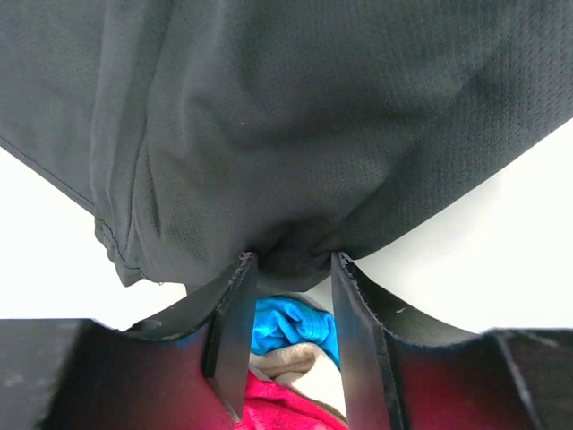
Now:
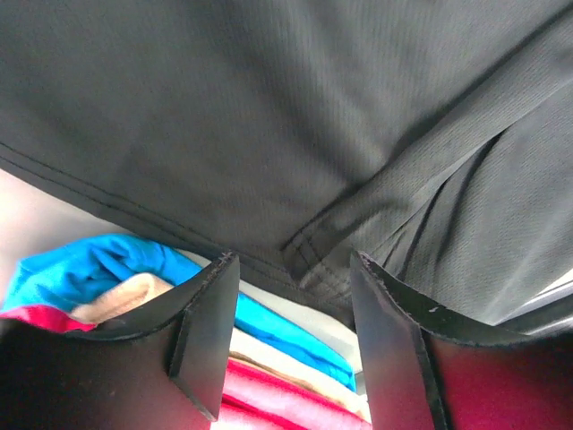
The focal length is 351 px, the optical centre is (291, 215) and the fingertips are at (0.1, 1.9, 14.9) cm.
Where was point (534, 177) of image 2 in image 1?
out of view
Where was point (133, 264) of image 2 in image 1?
[304, 332]
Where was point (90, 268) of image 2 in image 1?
[271, 328]
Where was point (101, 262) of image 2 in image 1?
[278, 324]
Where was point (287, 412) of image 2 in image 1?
out of view
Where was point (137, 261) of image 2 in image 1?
[307, 329]
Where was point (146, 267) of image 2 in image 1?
[313, 337]
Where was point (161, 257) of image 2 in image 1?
[327, 330]
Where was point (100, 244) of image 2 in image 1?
[281, 307]
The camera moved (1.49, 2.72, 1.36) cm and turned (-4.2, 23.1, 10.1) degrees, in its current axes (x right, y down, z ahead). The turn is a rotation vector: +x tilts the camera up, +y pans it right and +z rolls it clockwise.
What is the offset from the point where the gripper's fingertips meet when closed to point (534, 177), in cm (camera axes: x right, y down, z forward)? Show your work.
In image 1: out of view, so can't triangulate
Depth ~ 14.4 cm
Right of the camera ~ 10.2 cm
Down from the camera ~ -1.6 cm
From the fingertips = (right, down, depth) - fingertips = (10.2, -1.6, 14.4) - (0.1, 1.9, 14.9) = (10.1, -3.5, -0.5) cm
Between the fingers? no
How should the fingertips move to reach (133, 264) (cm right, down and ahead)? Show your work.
In image 1: (304, 332)
Lens distortion: small
With the camera's turn undone = (304, 332) rotated by (4.2, -23.1, -10.1) degrees = (178, 318)
Shift in y = 318 - 264 = 54 px
Pixels from centre = 318 - 215 = 103 px
Depth = (focal length * move down - pixels from centre * move ahead) / shift = (351 * 2.72 - 103 * 1.36) / 54 = (954.72 - 140.08) / 54 = 814.64 / 54 = 15.1 cm
Right of the camera = (x - centre x) * depth / focal length = (133 - 291) * 15.1 / 351 = -6.8 cm
Down from the camera = (y - centre y) * depth / focal length = (264 - 215) * 15.1 / 351 = 2.1 cm
From the fingertips = (right, down, depth) - fingertips = (-6.8, 2.1, 15.1) - (0.1, 1.9, 14.9) = (-6.9, 0.2, 0.2) cm
Between the fingers? no
